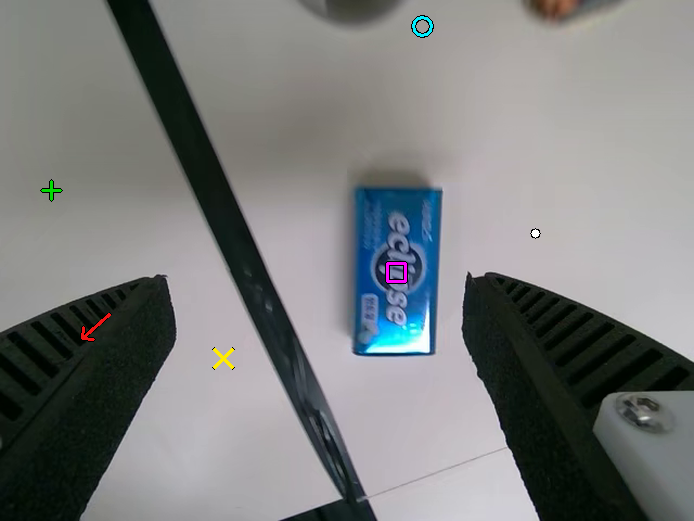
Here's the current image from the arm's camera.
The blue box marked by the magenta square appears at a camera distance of 193 millimetres.
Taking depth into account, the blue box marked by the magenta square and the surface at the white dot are 78 millimetres apart.
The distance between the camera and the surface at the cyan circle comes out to 195 millimetres.
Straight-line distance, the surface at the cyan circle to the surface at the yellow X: 188 millimetres.
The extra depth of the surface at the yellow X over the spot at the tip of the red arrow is 135 millimetres.
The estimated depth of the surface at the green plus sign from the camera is 202 millimetres.
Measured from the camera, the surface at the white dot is 214 millimetres away.
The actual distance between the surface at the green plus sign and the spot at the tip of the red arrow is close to 156 millimetres.
